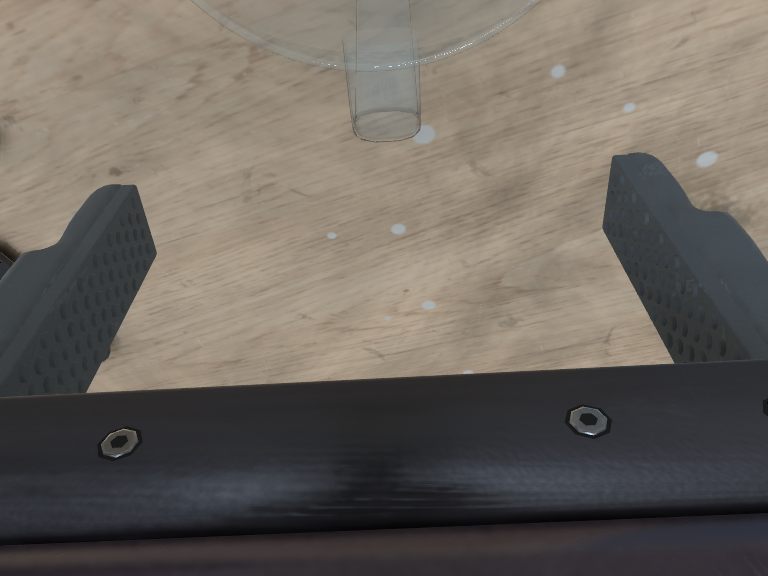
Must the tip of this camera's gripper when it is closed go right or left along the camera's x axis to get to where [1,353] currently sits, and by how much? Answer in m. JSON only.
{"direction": "left", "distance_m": 0.059}

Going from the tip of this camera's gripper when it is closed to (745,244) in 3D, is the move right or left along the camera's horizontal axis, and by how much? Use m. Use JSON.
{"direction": "right", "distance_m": 0.067}

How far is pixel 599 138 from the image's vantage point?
1.273 feet

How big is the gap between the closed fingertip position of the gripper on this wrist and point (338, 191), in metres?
0.257

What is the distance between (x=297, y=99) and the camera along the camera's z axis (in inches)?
14.34

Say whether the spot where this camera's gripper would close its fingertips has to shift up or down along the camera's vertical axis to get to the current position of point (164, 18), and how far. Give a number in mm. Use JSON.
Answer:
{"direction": "up", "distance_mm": 112}

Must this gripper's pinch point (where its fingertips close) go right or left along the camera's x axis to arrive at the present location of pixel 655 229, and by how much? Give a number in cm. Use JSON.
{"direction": "right", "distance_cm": 5.5}

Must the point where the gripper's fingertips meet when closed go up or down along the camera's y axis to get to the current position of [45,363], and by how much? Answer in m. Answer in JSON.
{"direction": "down", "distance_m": 0.033}

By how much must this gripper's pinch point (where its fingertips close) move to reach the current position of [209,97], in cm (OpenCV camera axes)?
(-9.2, -8.3, 20.0)

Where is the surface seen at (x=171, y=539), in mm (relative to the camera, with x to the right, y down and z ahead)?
(-20, 24, 64)

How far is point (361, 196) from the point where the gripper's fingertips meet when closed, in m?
0.259

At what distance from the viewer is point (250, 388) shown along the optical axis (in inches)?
3.10

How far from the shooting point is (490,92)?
363 millimetres

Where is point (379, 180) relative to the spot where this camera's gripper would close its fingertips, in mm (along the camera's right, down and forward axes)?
(0, -46, 247)

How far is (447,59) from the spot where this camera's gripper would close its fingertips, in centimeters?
21.2

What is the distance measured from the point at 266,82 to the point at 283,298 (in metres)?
0.182

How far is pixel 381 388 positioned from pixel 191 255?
40.4cm

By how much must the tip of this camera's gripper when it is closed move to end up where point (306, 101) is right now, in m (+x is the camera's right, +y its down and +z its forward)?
(-0.040, -0.082, 0.203)

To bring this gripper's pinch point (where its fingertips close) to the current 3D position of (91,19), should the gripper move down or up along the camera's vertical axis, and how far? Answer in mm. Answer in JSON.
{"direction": "up", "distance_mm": 111}

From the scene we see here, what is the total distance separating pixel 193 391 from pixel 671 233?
0.301 feet
